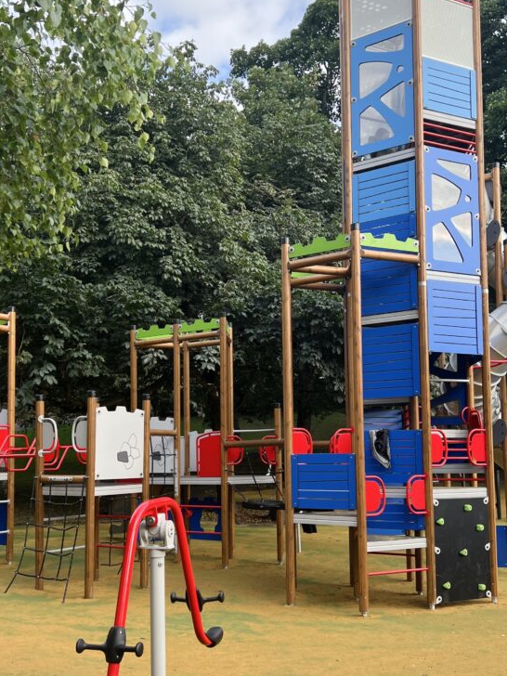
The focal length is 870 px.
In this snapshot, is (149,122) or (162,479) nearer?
(162,479)

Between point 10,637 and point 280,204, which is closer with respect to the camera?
point 10,637

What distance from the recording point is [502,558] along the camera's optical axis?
1023 centimetres

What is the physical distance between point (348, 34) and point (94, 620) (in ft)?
21.1

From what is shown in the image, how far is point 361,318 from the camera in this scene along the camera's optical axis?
28.6 ft

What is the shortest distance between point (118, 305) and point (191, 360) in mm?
2032

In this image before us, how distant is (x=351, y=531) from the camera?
883cm

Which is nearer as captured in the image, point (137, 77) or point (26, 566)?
point (137, 77)

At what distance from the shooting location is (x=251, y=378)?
1915 cm

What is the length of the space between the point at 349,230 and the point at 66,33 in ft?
11.0

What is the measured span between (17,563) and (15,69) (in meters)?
6.79

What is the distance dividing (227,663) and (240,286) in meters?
11.6

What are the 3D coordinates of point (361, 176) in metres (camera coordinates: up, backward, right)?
(1.70, -9.20, 1.14)

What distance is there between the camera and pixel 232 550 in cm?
1128

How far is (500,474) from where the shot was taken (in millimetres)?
18800

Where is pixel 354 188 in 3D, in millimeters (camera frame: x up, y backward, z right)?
(1582, -9252, 1070)

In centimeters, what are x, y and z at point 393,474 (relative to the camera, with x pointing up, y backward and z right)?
(-131, -842, 135)

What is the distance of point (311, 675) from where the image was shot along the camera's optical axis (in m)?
5.77

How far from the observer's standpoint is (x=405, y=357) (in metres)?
8.64

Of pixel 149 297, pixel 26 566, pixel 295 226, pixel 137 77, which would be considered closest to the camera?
pixel 137 77

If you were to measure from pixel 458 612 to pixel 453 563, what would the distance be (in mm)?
472

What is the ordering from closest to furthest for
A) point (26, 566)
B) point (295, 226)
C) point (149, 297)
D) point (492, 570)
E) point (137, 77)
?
point (137, 77)
point (492, 570)
point (26, 566)
point (149, 297)
point (295, 226)

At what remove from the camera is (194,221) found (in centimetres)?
1679
